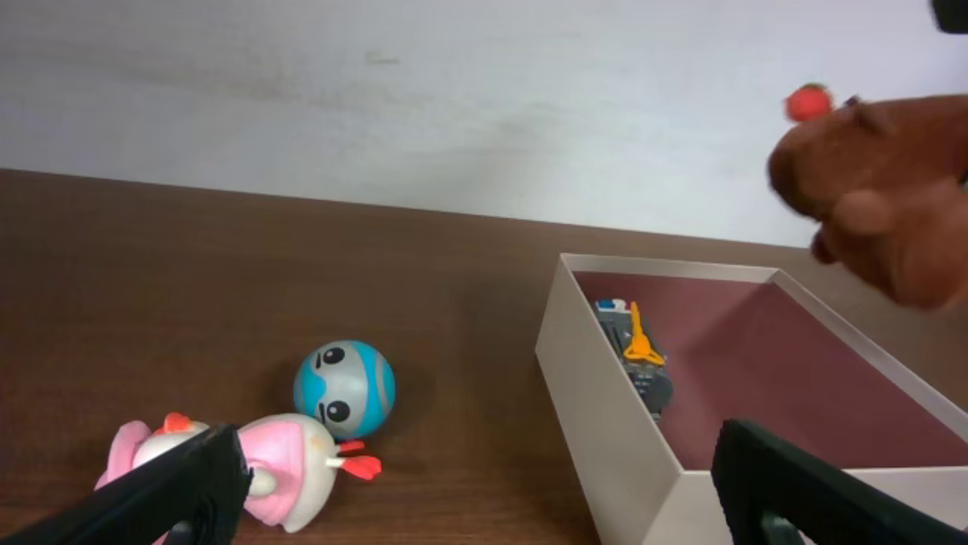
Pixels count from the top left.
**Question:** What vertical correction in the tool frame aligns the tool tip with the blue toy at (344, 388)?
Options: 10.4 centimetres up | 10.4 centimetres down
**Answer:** 10.4 centimetres down

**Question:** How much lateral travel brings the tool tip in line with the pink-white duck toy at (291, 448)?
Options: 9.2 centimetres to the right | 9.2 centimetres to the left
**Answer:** 9.2 centimetres to the left

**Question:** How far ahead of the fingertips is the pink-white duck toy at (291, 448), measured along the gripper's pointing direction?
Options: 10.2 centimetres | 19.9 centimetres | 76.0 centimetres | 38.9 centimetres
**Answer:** 10.2 centimetres

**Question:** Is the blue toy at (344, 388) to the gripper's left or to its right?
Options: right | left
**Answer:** left

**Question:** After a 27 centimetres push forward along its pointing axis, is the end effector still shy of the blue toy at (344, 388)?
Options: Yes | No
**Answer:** No

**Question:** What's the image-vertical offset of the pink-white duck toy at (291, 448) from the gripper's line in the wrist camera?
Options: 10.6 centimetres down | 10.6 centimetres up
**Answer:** 10.6 centimetres down

